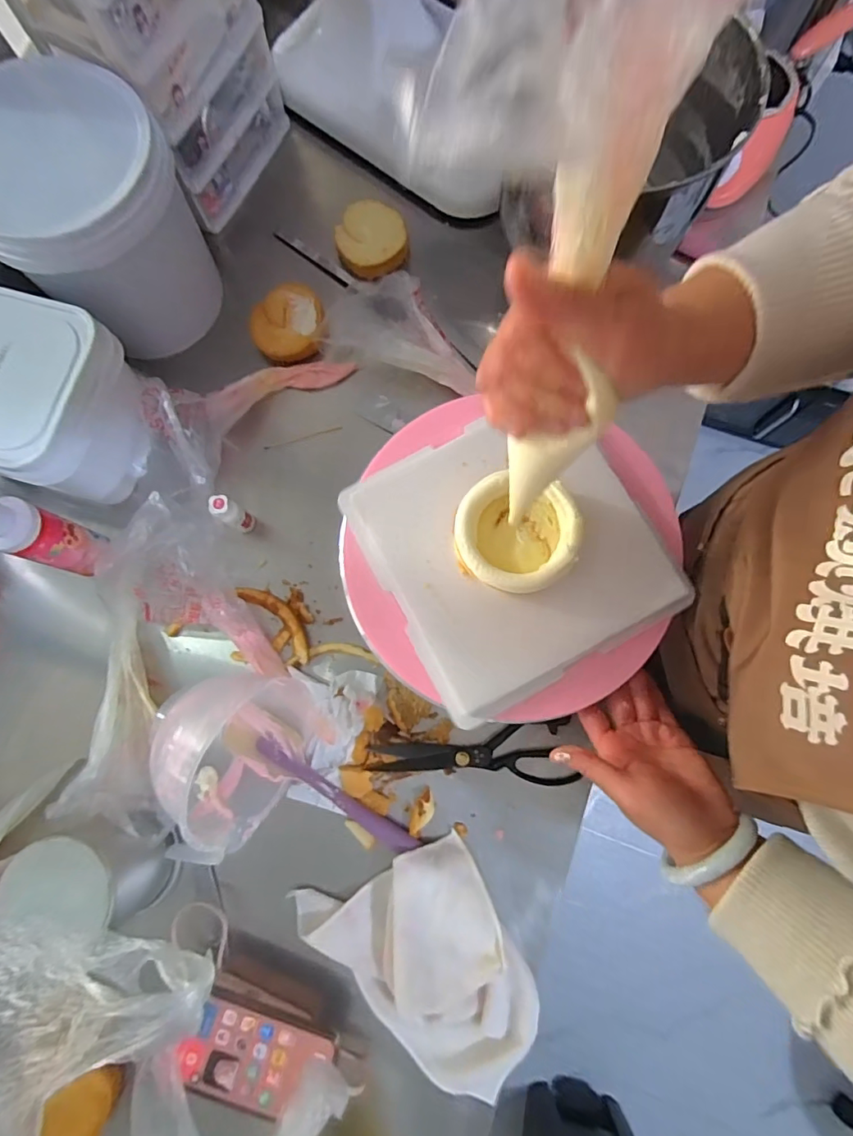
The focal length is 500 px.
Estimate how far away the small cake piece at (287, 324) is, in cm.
60.7
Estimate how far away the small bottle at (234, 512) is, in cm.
54.8
